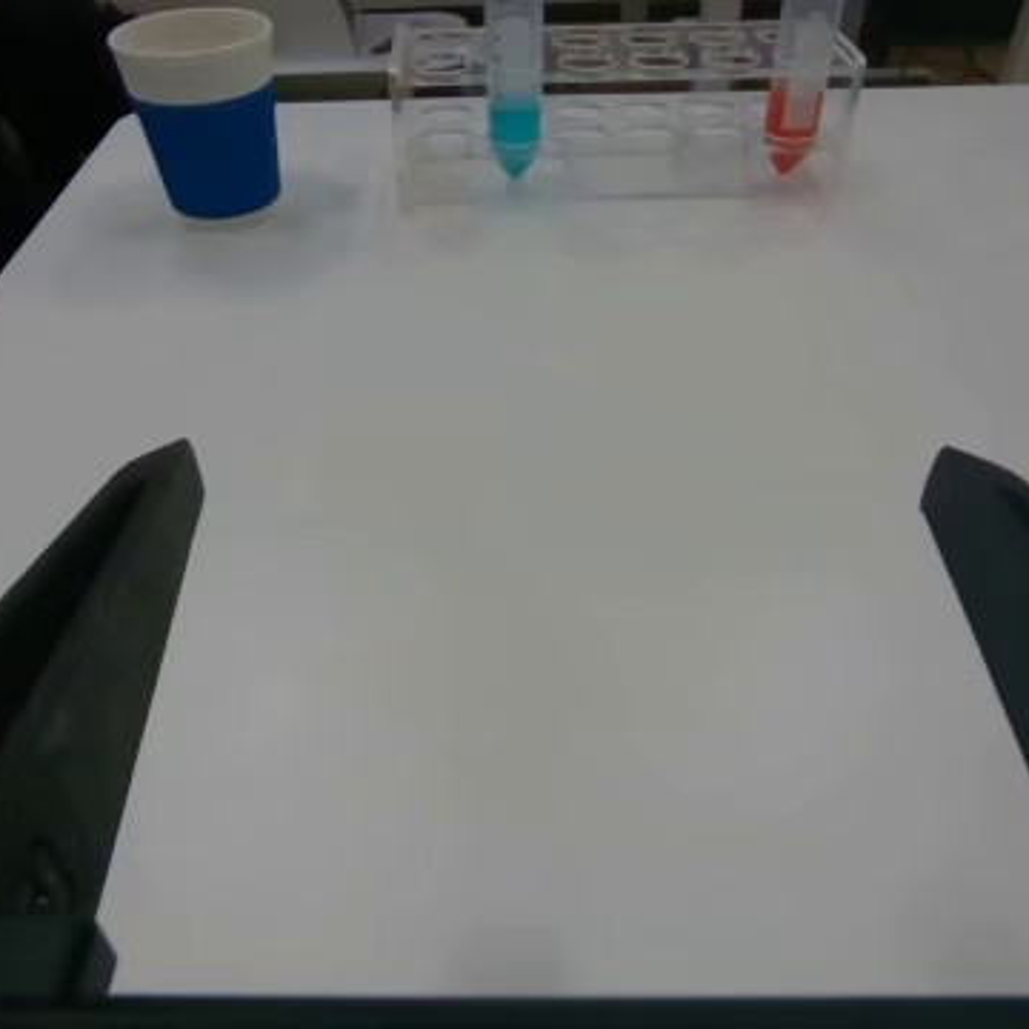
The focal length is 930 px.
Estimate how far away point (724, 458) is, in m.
0.344
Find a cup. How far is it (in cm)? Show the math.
Location: (192, 55)
Edge pixels: (142, 120), (273, 113)
Size in pixels = sqrt((273 - 142)^2 + (120 - 113)^2) = 131 px
Physical size: about 6.3 cm
Depth = focal length * physical size / size in pixels = 930 * 6.3 / 131 = 44.7 cm
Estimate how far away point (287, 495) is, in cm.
33.4
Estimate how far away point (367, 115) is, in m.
0.596
